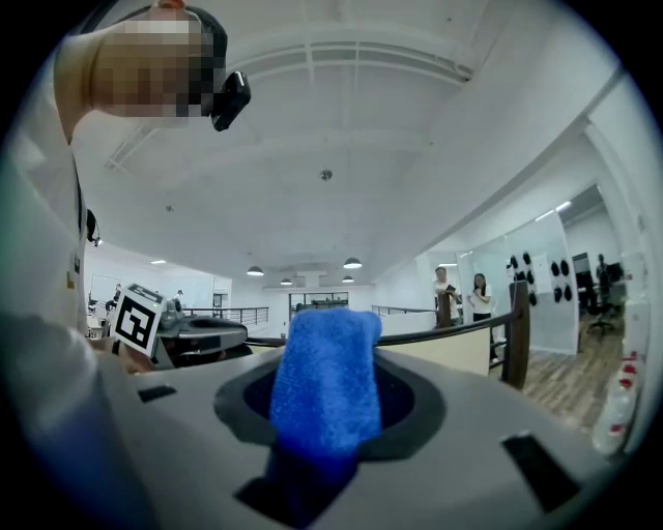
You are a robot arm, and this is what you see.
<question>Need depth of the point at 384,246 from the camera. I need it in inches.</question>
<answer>188.4 inches</answer>
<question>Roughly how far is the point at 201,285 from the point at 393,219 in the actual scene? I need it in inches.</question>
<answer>287.2 inches</answer>
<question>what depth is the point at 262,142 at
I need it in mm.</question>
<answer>1916 millimeters</answer>
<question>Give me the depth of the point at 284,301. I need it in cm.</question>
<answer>717.3 centimeters</answer>
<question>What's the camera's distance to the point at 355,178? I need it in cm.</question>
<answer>283.7 centimeters</answer>
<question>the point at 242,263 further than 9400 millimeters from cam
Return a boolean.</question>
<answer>false</answer>
